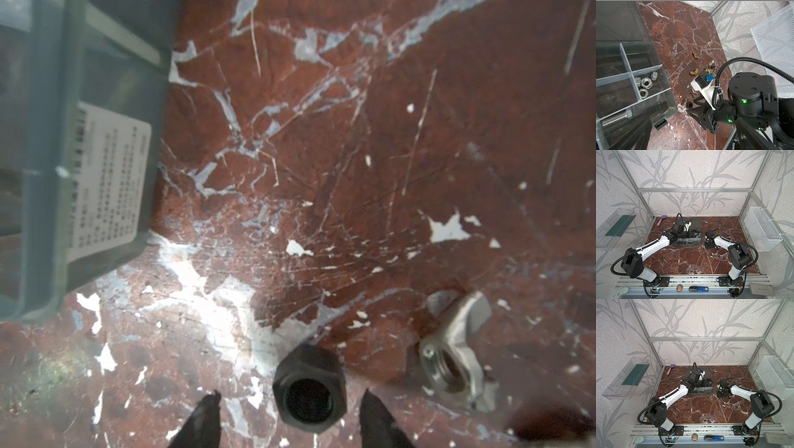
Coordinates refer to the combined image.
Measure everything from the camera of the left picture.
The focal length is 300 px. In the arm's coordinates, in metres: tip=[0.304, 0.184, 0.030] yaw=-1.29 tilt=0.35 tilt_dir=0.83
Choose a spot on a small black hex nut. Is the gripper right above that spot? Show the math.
Small black hex nut: pixel (309, 392)
Spot straight below the gripper: (286, 394)
Error right in the image ≈ 0.007 m
Error up in the image ≈ -0.004 m
Image right, in the arm's axes = (cos(yaw), sin(yaw)) = (cos(-1.29), sin(-1.29)) = (0.277, -0.961)
Image up, in the arm's axes = (-sin(yaw), cos(yaw)) = (0.961, 0.277)
Move = error right × image right + error up × image up = 0.007 × (0.277, -0.961) + (-0.004) × (0.961, 0.277) = (-0.002, -0.008) m
Target = tip + move = (0.304, 0.184) + (-0.002, -0.008) = (0.302, 0.176) m
Distance to move = √((-0.002)² + (-0.008)²) = 0.008 m
Lined up (within 0.02 m)? 0.008 < 0.02, so yes
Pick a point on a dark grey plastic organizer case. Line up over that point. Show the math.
Dark grey plastic organizer case: pixel (47, 202)
Spot straight below the gripper: (286, 394)
Error right in the image ≈ -0.043 m
Error up in the image ≈ 0.062 m
Image right, in the arm's axes = (cos(yaw), sin(yaw)) = (cos(-1.29), sin(-1.29)) = (0.277, -0.961)
Image up, in the arm's axes = (-sin(yaw), cos(yaw)) = (0.961, 0.277)
Move = error right × image right + error up × image up = -0.043 × (0.277, -0.961) + 0.062 × (0.961, 0.277) = (0.048, 0.058) m
Target = tip + move = (0.304, 0.184) + (0.048, 0.058) = (0.352, 0.242) m
Distance to move = √(0.048² + 0.058²) = 0.075 m
Lined up before moving (within 0.02 m)? 0.075 ≥ 0.02, so no
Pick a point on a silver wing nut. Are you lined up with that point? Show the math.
Silver wing nut: pixel (458, 352)
Spot straight below the gripper: (286, 394)
Error right in the image ≈ 0.050 m
Error up in the image ≈ 0.020 m
Image right, in the arm's axes = (cos(yaw), sin(yaw)) = (cos(-1.29), sin(-1.29)) = (0.277, -0.961)
Image up, in the arm's axes = (-sin(yaw), cos(yaw)) = (0.961, 0.277)
Move = error right × image right + error up × image up = 0.050 × (0.277, -0.961) + 0.020 × (0.961, 0.277) = (0.033, -0.043) m
Target = tip + move = (0.304, 0.184) + (0.033, -0.043) = (0.337, 0.141) m
Distance to move = √(0.033² + (-0.043)²) = 0.054 m
Lined up (within 0.02 m)? 0.054 ≥ 0.02, so no
